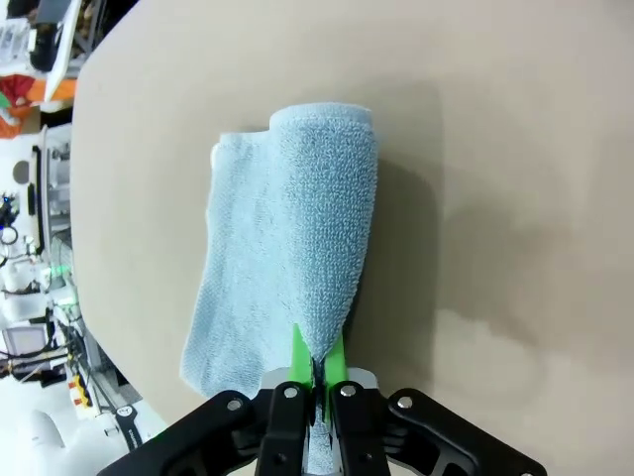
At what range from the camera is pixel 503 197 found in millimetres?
138

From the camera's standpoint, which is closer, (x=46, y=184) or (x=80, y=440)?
(x=80, y=440)

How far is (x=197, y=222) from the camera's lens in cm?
29.6

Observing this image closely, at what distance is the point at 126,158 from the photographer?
1.330 feet

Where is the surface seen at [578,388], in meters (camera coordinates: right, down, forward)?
(0.116, 0.064, 0.120)

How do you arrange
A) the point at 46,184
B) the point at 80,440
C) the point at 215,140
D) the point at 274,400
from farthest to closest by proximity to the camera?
the point at 46,184, the point at 80,440, the point at 215,140, the point at 274,400

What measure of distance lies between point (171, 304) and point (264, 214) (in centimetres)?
21.9

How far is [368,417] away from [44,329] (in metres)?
2.531

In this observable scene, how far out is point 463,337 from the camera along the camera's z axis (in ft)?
0.517

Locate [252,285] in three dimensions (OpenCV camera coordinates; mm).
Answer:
(-37, 23, 198)

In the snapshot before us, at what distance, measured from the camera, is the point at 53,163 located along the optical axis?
112.76 inches

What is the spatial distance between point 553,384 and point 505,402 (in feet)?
0.085

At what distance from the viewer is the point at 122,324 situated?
496mm

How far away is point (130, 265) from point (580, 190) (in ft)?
1.555

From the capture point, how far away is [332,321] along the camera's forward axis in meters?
0.130

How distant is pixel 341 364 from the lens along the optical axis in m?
0.121

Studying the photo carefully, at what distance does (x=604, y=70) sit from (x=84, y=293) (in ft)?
2.880

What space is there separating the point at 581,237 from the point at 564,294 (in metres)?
0.025

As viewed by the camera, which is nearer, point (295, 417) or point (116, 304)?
point (295, 417)

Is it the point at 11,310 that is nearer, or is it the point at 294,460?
the point at 294,460

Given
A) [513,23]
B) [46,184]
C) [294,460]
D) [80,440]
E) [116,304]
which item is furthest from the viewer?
[46,184]

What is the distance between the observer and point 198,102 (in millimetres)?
278

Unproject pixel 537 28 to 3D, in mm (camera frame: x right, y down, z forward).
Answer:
(93, -92, 112)
